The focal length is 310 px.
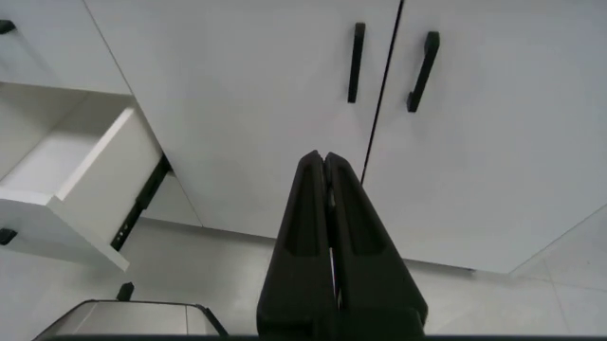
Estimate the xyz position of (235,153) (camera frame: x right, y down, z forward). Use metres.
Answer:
(-0.119, -0.034, 0.542)

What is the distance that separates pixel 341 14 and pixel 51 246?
540 mm

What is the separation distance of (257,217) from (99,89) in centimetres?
38.7

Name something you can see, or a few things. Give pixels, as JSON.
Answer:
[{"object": "drawer", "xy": [65, 180]}]

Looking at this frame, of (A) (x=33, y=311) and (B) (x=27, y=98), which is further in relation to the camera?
(A) (x=33, y=311)

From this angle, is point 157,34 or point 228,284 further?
point 228,284

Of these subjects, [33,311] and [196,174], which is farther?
[33,311]

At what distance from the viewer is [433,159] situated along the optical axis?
1.548 feet

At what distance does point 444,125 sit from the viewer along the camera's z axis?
1.377 ft

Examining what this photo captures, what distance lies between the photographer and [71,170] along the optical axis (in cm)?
61.0

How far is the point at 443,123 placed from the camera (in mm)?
417

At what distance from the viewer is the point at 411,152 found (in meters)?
0.47

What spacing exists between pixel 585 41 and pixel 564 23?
3.3cm

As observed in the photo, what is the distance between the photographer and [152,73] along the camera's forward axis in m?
0.44

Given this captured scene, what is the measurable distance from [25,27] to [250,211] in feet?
1.55

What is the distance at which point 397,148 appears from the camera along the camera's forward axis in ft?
1.53

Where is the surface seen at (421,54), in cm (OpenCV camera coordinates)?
(13.2, -13.4, 34.8)

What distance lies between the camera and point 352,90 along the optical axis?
1.235 ft
